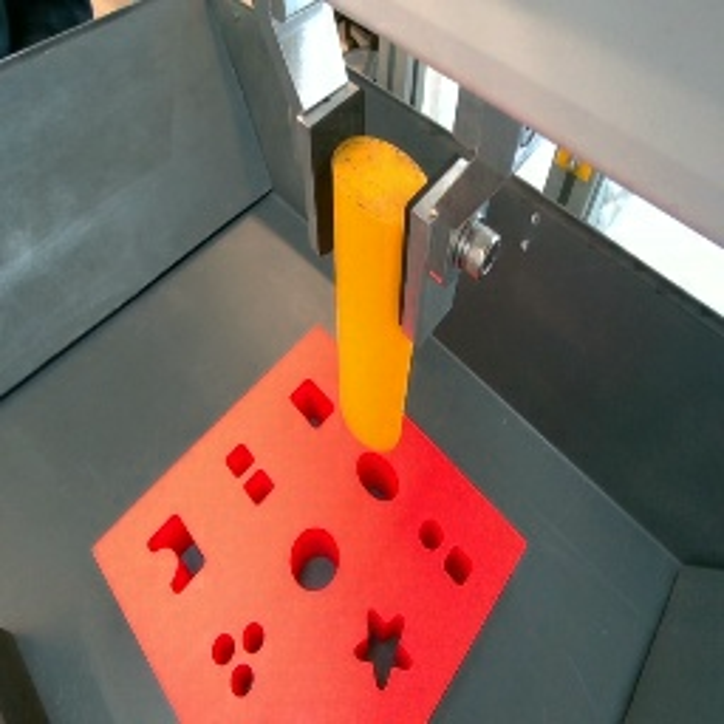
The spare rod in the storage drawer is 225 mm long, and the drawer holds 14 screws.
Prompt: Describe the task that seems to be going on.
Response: The gripper seems to be inserting a yellow peg into a hole in the red board.

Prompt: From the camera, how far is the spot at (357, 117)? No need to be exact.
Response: 14 centimetres

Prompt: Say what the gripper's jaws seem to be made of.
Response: The gripper's jaws seem to be made of metal.

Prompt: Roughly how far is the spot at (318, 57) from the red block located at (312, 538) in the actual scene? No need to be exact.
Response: 27 centimetres

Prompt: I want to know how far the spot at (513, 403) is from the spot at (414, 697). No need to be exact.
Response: 23 centimetres

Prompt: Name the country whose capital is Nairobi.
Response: Kenya

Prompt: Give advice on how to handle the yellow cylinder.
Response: Grip it firmly near its top and keep it upright so that its lower end stays clear.

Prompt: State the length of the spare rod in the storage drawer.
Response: The spare rod is 225 mm long.

